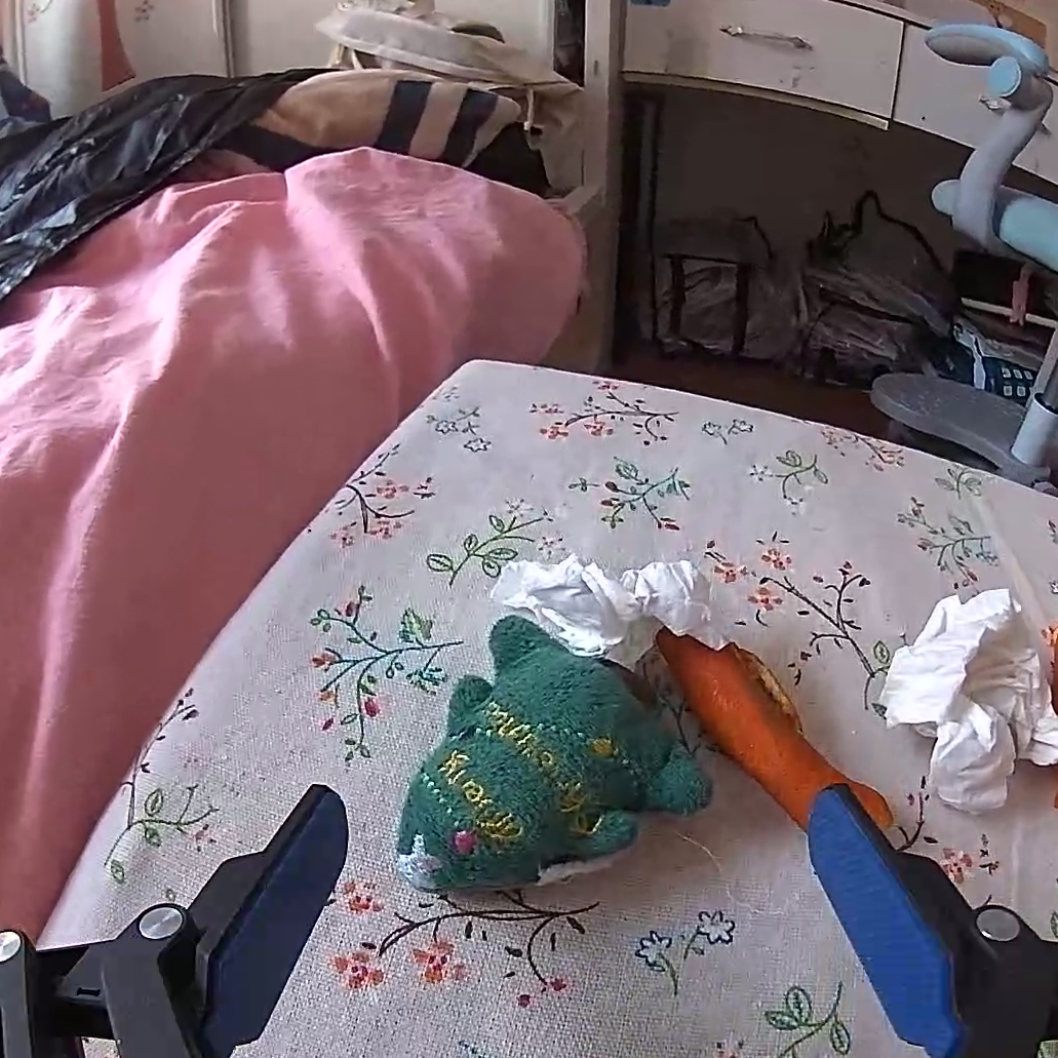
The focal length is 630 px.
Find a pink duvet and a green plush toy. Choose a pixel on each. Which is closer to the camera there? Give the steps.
Pink duvet: pixel (78, 590), depth ≈ 15.2 cm
Green plush toy: pixel (540, 776), depth ≈ 12.8 cm
Compare the depths: 12.8 < 15.2
Answer: green plush toy
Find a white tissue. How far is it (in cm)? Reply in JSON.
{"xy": [968, 682], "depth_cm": 14.1}
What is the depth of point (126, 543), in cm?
16.6
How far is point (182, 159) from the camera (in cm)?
32.9
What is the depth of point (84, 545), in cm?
15.7
